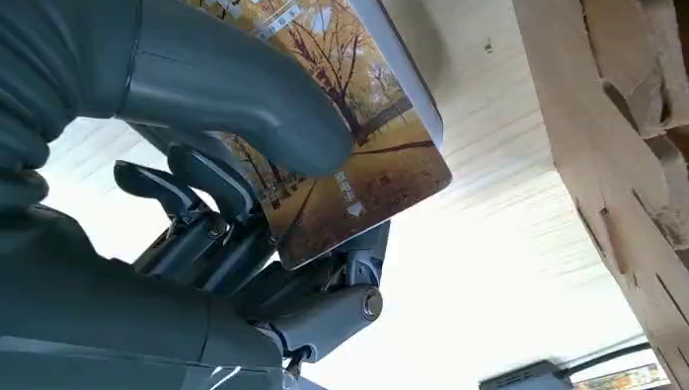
1. How far are pixel <652, 125> and pixel <432, 61> from each other (m)?
A straight line from pixel <652, 125> to pixel <432, 61> would be 0.105 metres long.
2. distance pixel <434, 6> and pixel <419, 223>
In m, please.
distance from pixel <434, 6> to pixel <419, 223> is roughly 0.132 metres
3. Tell me whether pixel <434, 6> is closer to the camera than pixel <688, 109>. (yes/no)
No.
